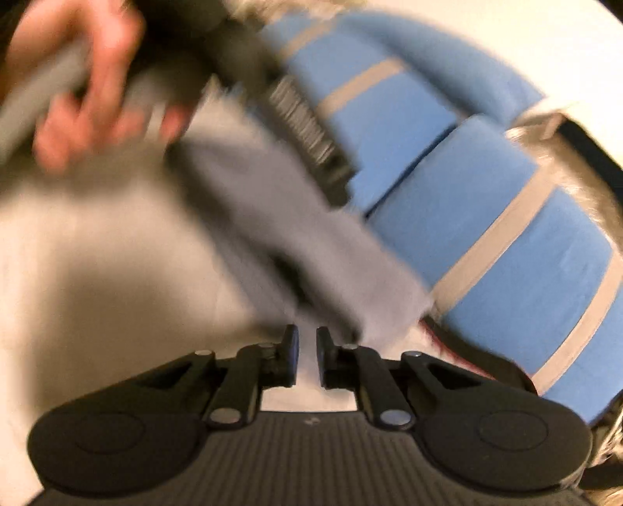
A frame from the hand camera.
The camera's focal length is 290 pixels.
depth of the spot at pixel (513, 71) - 0.45 m
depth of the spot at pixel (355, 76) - 0.47 m
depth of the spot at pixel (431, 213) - 0.41 m
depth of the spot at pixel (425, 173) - 0.42 m
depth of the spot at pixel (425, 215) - 0.41 m
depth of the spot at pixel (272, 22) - 0.53 m
